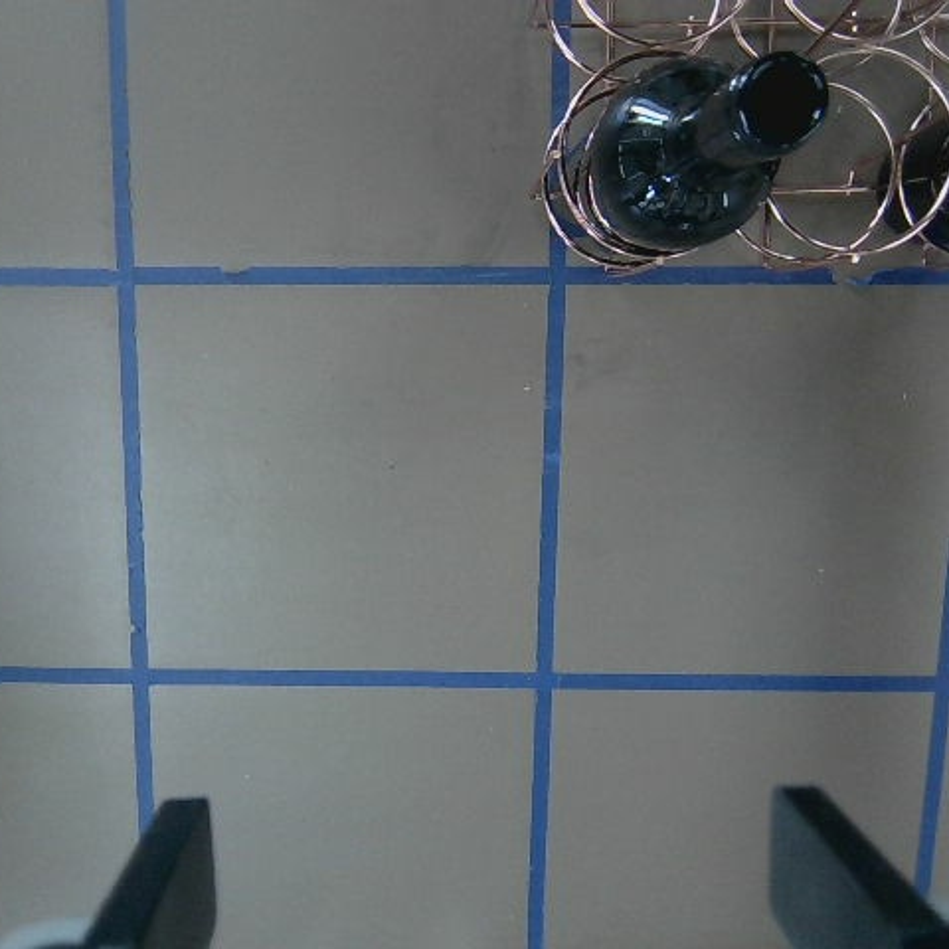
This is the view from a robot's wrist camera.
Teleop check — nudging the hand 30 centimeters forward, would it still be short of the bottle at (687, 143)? No
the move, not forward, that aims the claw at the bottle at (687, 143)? Right by 8.1 centimeters, then up by 15.9 centimeters
